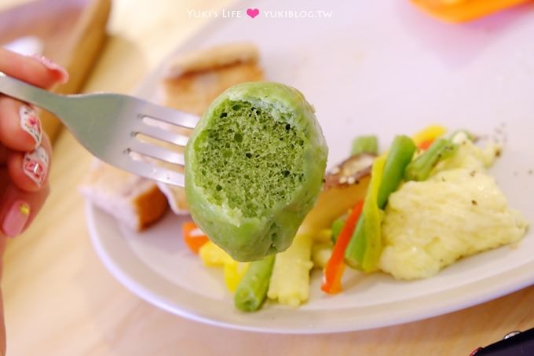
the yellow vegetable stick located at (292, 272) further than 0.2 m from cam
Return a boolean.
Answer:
true
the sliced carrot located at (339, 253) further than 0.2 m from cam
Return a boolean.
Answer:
true
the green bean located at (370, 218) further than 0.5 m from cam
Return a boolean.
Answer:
false
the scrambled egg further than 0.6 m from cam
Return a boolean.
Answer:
false
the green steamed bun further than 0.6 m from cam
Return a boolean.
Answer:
false
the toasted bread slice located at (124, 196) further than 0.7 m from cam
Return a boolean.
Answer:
false
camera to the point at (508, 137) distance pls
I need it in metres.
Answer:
0.383
